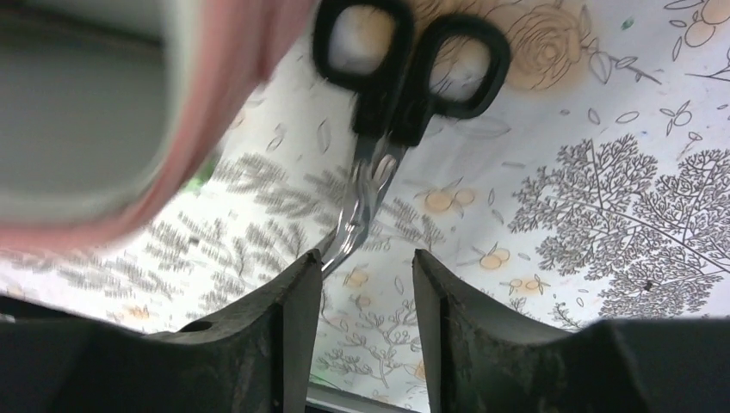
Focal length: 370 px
[request] How much greater is the camera distance to point (611, 307) than to point (376, 95)? Measure in cm.
[reply] Relative to point (376, 95), point (611, 307) is further back by 8 cm.
[request] What's nearer the camera in this picture, point (671, 44) or point (278, 211)?
[reply] The nearer to the camera, of point (671, 44) and point (278, 211), is point (671, 44).
[request] What is the distance between the camera and point (423, 194)? Measure in cm.
[reply] The distance from the camera to point (423, 194) comes out to 16 cm.
[request] Find the distance between point (482, 169) and the camera. Measure in cm.
[reply] The picture puts point (482, 169) at a depth of 15 cm.
[request] For this image, determine the depth of point (523, 216). Measure in cm.
[reply] Point (523, 216) has a depth from the camera of 16 cm.
[request] Estimate, in the real 3D scene, the distance from point (482, 169) to point (523, 216). Measure in cm.
[reply] Point (523, 216) lies at a distance from point (482, 169) of about 3 cm.
